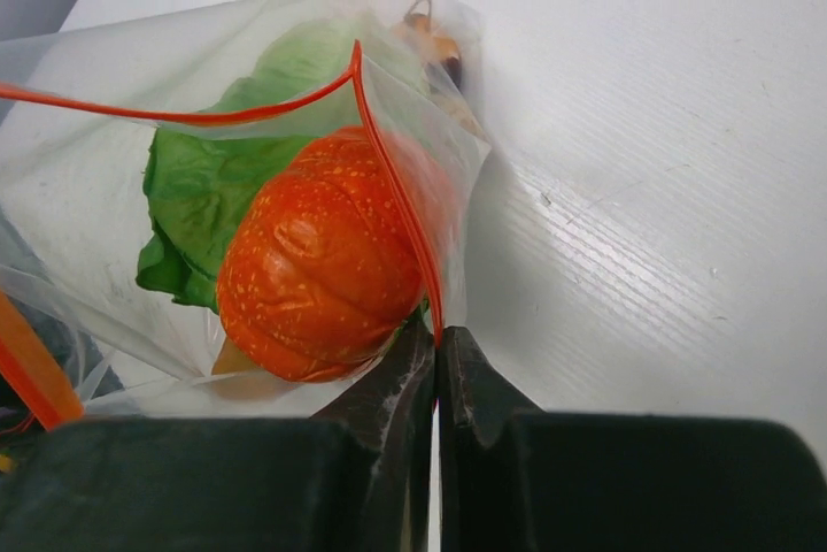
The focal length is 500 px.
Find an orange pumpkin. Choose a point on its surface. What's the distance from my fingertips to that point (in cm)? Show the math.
Where the fingertips would meet: pixel (436, 335), depth ≈ 14.9 cm
Orange pumpkin: pixel (318, 286), depth ≈ 13.0 cm
Forward = object depth - fingertip depth = 13.0 - 14.9 = -1.9 cm
Right of the fingertips ≈ -3.1 cm
Down from the fingertips ≈ -1.5 cm
Distance = sqrt(forward^2 + right^2 + down^2) = sqrt((-1.9)^2 + (-3.1)^2 + (-1.5)^2) = 3.9 cm
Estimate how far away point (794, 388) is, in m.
0.231
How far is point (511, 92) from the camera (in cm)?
30.5
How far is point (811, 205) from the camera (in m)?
0.239
